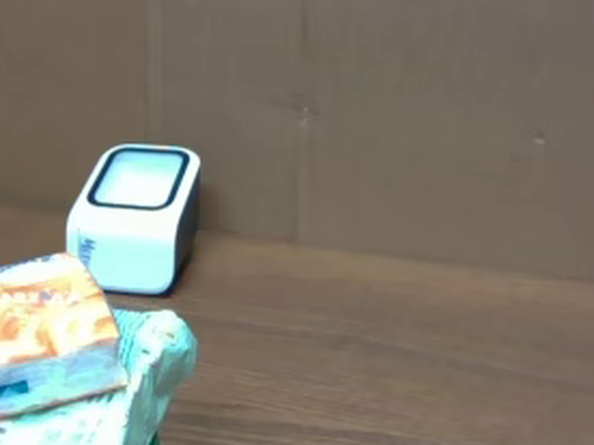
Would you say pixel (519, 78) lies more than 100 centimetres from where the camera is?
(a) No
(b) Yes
a
